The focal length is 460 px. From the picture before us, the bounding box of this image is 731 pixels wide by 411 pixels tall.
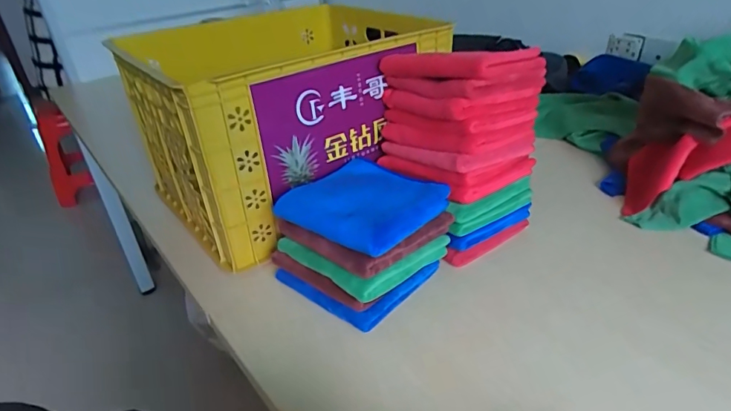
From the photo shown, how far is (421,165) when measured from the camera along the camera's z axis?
681mm

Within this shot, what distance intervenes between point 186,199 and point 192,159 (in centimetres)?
18.8

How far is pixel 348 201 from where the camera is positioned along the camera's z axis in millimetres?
594

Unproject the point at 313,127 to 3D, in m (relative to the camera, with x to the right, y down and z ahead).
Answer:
(-0.079, -0.117, 0.698)

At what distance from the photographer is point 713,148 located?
0.727 meters

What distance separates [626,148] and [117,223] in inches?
78.83

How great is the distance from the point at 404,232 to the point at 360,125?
241 mm

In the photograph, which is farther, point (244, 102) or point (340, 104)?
point (340, 104)

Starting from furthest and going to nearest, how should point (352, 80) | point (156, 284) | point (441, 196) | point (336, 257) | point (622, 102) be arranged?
point (156, 284), point (622, 102), point (352, 80), point (441, 196), point (336, 257)

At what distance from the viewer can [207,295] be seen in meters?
0.675

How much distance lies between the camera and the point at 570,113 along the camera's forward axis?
117.8cm

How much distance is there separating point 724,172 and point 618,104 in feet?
1.545

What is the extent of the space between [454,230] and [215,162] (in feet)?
1.137

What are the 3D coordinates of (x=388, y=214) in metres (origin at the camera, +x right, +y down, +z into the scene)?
(0.028, 0.011, 0.571)

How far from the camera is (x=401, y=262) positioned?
0.577 meters

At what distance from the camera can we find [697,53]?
2.599 feet

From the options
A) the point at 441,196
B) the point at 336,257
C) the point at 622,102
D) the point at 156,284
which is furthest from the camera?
the point at 156,284

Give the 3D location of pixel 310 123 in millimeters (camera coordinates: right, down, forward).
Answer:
(-81, -122, 689)

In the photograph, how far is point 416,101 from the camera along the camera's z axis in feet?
2.309

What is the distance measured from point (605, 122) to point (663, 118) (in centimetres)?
37.6

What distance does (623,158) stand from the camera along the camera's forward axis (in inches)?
34.19

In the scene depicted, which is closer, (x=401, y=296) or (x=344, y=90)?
(x=401, y=296)
